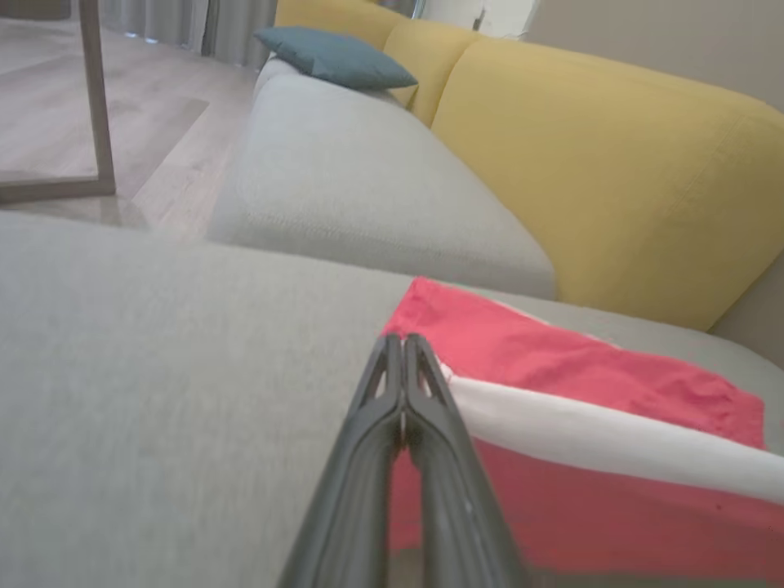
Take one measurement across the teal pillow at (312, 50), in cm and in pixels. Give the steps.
True size ≈ 64.0 cm
Endpoints: (256, 32), (415, 83)
Size in pixels = √((415 − 256)² + (83 − 32)²) = 167 px
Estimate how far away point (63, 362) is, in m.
0.210
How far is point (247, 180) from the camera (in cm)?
56.8
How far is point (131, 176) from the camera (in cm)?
114.7
